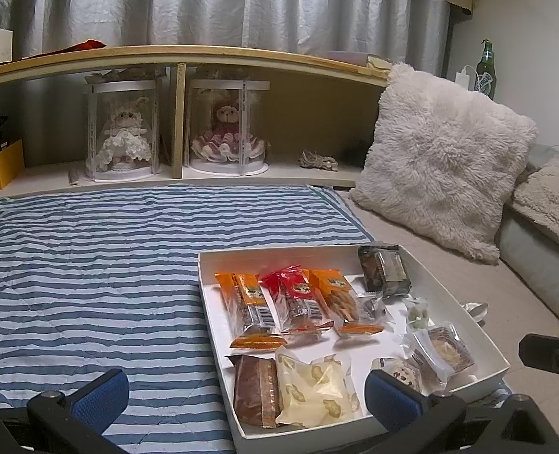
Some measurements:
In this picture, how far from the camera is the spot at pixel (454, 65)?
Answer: 1.19 m
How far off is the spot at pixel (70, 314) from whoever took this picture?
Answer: 0.35 m
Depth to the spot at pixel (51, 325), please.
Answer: 0.33 m
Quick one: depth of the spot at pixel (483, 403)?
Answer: 0.33 m
